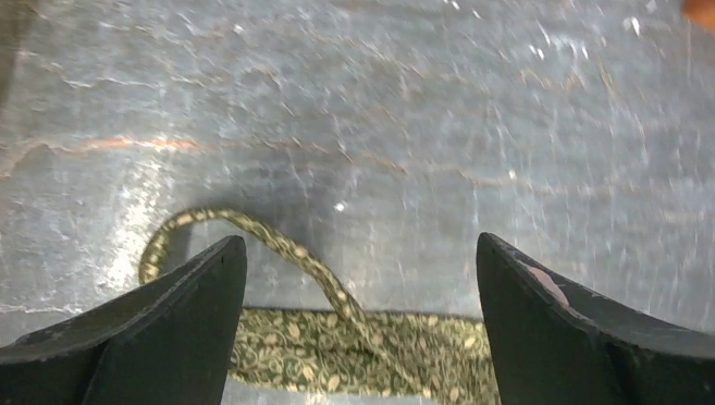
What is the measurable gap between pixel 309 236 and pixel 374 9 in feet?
0.42

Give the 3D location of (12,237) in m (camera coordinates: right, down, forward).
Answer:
(-0.163, 0.017, 0.224)

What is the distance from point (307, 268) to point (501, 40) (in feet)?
0.56

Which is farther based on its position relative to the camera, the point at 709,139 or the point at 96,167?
the point at 709,139

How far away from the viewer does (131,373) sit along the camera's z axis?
0.252 ft

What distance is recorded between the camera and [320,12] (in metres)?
0.25

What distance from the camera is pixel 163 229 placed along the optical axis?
0.24 metres

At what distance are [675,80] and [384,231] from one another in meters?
0.22

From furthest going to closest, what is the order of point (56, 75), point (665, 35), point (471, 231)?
point (665, 35)
point (471, 231)
point (56, 75)

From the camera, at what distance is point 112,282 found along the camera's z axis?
235 millimetres

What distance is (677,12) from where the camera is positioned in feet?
0.98

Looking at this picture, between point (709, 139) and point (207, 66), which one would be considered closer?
point (207, 66)

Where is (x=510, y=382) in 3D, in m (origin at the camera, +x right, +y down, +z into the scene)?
(0.037, 0.044, 0.115)

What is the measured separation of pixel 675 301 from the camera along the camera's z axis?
1.031ft

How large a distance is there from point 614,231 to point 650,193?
37mm

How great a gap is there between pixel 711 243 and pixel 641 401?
0.33m

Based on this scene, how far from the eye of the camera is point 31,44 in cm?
21.9

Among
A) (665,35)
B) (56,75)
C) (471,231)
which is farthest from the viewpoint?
(665,35)

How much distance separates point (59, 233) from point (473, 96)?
9.02 inches

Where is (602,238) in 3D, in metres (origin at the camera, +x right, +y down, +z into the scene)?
(0.157, 0.023, 0.298)

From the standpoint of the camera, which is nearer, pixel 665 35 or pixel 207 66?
pixel 207 66

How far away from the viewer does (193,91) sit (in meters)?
0.24

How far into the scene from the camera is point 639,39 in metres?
0.29
